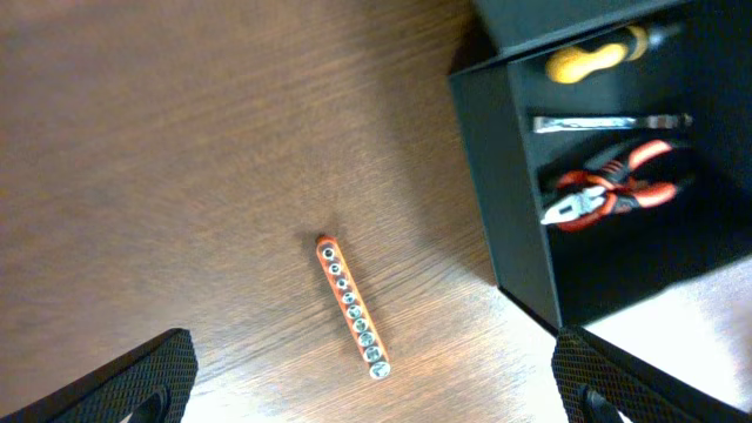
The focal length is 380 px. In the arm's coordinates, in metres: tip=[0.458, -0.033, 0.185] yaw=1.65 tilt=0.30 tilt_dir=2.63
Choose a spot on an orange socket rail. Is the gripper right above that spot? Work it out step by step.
Orange socket rail: at (371, 347)
Spot straight below the gripper: (331, 203)
Offset right in the image ≈ 0.028 m
Offset up in the image ≈ -0.110 m
Image right, in the arm's axes = (cos(yaw), sin(yaw)) = (cos(1.65), sin(1.65)) = (-0.079, 0.997)
Image up, in the arm's axes = (-sin(yaw), cos(yaw)) = (-0.997, -0.079)
Move = offset right × image right + offset up × image up = 0.028 × (-0.079, 0.997) + (-0.110) × (-0.997, -0.079) = (0.107, 0.037) m
New position = tip + move = (0.458, -0.033) + (0.107, 0.037) = (0.565, 0.004) m
Length of the move = √(0.107² + 0.037²) = 0.113 m
Lined up (within 0.02 m)? 0.113 ≥ 0.02, so no
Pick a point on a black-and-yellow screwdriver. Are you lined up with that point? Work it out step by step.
Black-and-yellow screwdriver: at (619, 46)
Spot straight below the gripper: (331, 203)
Offset right in the image ≈ 0.199 m
Offset up in the image ≈ 0.114 m
Image right, in the arm's axes = (cos(yaw), sin(yaw)) = (cos(1.65), sin(1.65)) = (-0.079, 0.997)
Image up, in the arm's axes = (-sin(yaw), cos(yaw)) = (-0.997, -0.079)
Move = offset right × image right + offset up × image up = 0.199 × (-0.079, 0.997) + 0.114 × (-0.997, -0.079) = (-0.129, 0.189) m
New position = tip + move = (0.458, -0.033) + (-0.129, 0.189) = (0.329, 0.156) m
Length of the move = √((-0.129)² + 0.189²) = 0.229 m
Lined up (within 0.02 m)? 0.229 ≥ 0.02, so no
